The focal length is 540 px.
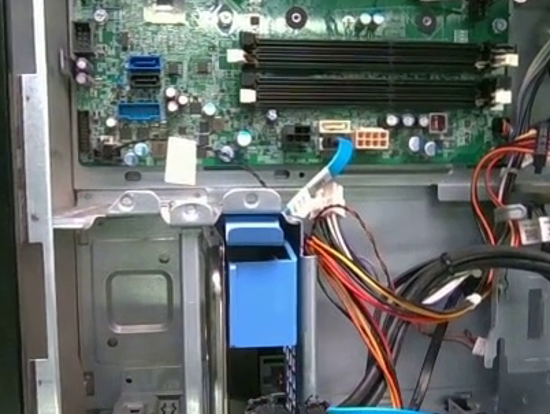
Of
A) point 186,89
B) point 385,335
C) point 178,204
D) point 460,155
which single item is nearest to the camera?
point 178,204

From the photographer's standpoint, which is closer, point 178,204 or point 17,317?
point 17,317

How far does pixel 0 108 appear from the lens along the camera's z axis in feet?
0.44

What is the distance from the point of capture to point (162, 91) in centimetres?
29.6

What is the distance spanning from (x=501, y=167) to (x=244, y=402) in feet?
0.74

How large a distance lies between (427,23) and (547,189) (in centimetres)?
11.5

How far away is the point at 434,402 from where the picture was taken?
1.140ft

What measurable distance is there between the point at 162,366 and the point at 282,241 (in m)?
0.19

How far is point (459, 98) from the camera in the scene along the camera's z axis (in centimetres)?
31.9

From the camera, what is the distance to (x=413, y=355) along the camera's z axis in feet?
1.12

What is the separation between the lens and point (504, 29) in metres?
0.33

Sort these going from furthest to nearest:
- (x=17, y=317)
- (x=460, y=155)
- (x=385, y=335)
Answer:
(x=460, y=155), (x=385, y=335), (x=17, y=317)

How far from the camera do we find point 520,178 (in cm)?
31.8

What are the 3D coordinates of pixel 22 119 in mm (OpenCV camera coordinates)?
(-68, -23, 142)

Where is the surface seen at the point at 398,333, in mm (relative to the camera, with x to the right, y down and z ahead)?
(63, 65, 280)

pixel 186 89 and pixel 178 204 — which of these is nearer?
pixel 178 204

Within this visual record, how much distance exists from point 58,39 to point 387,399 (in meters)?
0.26

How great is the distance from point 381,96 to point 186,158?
4.93 inches

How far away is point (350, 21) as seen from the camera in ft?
1.02

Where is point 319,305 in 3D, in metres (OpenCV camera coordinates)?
(0.027, 0.060, 0.331)

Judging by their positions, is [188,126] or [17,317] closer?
[17,317]

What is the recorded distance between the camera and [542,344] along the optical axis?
0.962 ft

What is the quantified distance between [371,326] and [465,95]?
0.15 m
